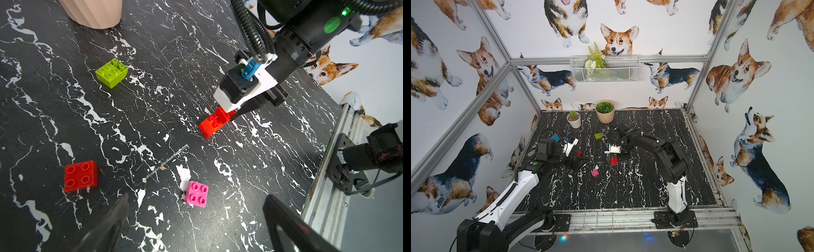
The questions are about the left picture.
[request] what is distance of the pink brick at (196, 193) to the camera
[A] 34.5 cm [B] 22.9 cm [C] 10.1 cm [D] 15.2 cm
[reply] [B] 22.9 cm
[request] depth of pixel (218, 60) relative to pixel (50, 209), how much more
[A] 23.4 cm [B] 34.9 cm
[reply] [A] 23.4 cm
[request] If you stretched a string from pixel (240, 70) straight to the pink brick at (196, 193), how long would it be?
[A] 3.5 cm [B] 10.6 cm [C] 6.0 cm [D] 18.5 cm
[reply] [D] 18.5 cm
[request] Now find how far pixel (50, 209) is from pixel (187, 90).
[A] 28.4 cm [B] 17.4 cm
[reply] [A] 28.4 cm
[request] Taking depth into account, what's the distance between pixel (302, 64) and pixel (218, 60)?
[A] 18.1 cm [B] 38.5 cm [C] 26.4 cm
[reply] [C] 26.4 cm
